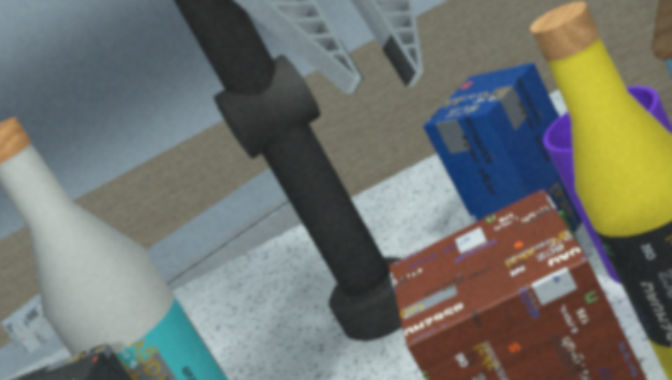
Of the spot at pixel column 208, row 307 and the spot at pixel column 72, row 249, which has the smaller depth? Closer: the spot at pixel column 72, row 249
What's the camera depth reading for the spot at pixel column 473, row 86? Around 87.6 centimeters.
So how far away from us is the spot at pixel column 265, row 74 in this picture? 81.1 centimeters from the camera.
